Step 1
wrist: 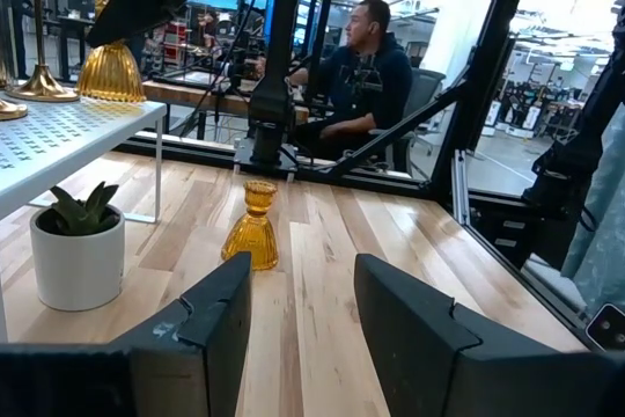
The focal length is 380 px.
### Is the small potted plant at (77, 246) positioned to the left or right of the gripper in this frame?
The small potted plant at (77, 246) is positioned to the gripper's left.

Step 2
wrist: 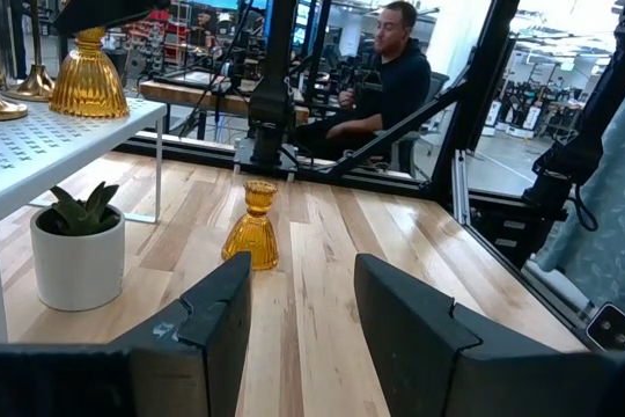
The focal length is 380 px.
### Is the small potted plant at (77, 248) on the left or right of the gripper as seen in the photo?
In this image, the small potted plant at (77, 248) sits on the gripper's left.

